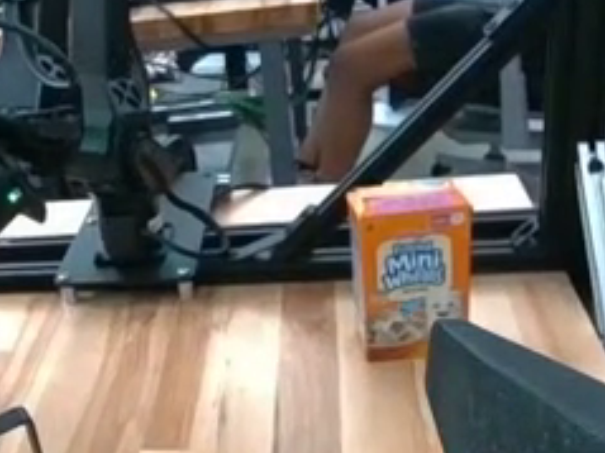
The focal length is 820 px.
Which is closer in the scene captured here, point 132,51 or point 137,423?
point 137,423

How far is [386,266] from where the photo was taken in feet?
1.948

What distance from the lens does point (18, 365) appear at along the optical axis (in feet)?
2.100

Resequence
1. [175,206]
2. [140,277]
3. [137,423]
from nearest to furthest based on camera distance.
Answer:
[137,423], [140,277], [175,206]

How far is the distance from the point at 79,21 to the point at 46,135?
0.110 meters

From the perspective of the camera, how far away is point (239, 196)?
88.8 cm

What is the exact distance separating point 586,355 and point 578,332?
0.091ft

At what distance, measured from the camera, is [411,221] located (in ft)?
1.894

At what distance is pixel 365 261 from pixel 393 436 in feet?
0.389

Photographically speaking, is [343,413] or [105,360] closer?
[343,413]

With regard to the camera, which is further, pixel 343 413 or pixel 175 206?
pixel 175 206

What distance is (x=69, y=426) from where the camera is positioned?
1.880ft

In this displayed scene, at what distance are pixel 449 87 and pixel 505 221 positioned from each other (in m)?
0.162

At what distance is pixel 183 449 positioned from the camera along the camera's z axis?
0.550 meters

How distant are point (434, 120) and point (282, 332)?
0.205 metres

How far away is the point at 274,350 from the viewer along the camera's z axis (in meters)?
0.645

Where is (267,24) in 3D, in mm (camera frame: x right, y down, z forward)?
(-79, -423, 1725)

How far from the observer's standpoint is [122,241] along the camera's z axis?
0.717 metres

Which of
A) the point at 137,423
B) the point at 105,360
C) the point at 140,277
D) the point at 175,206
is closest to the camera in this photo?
the point at 137,423

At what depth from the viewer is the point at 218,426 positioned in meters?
0.570

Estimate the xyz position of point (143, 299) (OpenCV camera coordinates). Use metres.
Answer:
(-0.142, 0.065, 0.718)

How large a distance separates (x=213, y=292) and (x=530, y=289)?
0.259 m

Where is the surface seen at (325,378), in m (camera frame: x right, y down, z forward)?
(0.014, 0.111, 0.615)
